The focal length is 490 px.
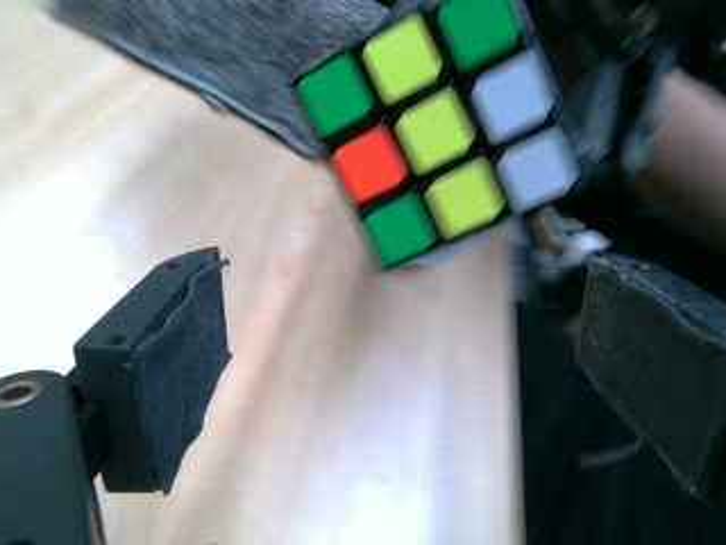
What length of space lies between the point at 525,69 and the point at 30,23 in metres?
0.244

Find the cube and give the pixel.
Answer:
[441, 130]

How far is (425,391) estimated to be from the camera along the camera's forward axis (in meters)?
0.222

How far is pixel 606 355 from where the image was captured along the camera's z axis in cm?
9.6

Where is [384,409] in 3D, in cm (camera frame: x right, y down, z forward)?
(0.9, 5.7, 20.5)

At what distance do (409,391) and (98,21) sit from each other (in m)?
0.250

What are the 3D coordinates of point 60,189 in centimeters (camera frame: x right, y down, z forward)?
(-11.9, -3.2, 19.0)

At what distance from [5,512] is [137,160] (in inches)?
7.92

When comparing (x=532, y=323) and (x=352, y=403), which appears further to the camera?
(x=532, y=323)

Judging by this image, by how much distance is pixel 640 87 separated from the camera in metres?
0.195

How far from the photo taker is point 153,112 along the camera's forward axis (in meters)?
0.241

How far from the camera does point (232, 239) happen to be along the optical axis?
0.218m

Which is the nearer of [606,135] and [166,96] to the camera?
[606,135]

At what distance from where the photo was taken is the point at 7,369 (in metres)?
0.145

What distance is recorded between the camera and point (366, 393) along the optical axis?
0.206 m

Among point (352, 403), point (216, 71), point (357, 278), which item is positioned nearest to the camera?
point (352, 403)

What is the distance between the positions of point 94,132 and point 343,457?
175 mm

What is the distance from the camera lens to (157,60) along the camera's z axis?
263 millimetres
